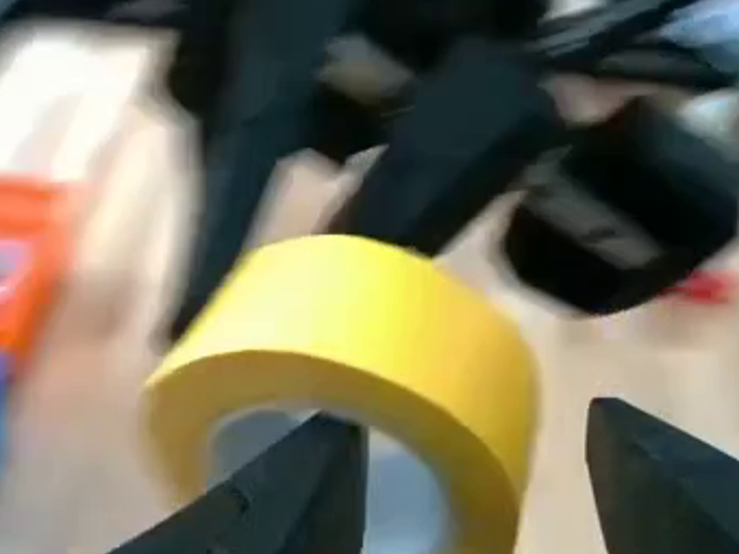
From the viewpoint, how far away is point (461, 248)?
1.600 feet

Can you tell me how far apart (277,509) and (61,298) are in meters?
0.409

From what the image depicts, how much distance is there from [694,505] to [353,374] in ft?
0.143

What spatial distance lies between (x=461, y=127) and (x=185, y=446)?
0.082 metres

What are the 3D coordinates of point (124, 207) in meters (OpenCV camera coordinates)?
(-0.166, -0.047, 0.498)

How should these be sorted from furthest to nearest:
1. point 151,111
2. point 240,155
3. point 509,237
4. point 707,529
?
point 151,111 → point 509,237 → point 240,155 → point 707,529

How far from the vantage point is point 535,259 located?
203 mm

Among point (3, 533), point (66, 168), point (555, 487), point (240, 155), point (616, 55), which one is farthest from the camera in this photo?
point (616, 55)

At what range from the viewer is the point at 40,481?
1.167 ft

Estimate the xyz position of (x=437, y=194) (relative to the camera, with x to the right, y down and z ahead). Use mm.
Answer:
(14, -16, 142)

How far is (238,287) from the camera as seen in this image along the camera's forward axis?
0.109 m

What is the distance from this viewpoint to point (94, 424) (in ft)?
1.246

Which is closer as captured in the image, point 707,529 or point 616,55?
point 707,529

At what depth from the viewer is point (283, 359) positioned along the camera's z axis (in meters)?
0.093

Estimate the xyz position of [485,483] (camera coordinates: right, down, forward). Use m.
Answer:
(0.016, 0.029, 0.097)

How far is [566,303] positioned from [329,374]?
0.127m

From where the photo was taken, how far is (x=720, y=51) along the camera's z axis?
2.240ft

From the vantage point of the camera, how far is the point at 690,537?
0.071 meters

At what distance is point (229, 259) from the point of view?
4.89 inches

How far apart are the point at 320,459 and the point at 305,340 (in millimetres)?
18

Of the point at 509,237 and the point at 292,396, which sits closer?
the point at 292,396

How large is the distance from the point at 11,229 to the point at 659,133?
1.294ft

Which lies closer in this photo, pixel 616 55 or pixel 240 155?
pixel 240 155
